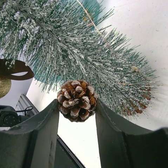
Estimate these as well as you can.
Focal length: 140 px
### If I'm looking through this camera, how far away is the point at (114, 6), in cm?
The point at (114, 6) sits about 43.7 cm away.

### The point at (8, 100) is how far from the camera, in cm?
The depth is 79.2 cm.

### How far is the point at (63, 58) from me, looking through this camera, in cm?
It's 14.4 cm away.

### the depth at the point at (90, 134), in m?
Roughly 0.097 m.

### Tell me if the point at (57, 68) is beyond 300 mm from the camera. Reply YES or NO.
NO

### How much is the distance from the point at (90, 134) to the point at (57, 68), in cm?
That's roughly 8.2 cm.

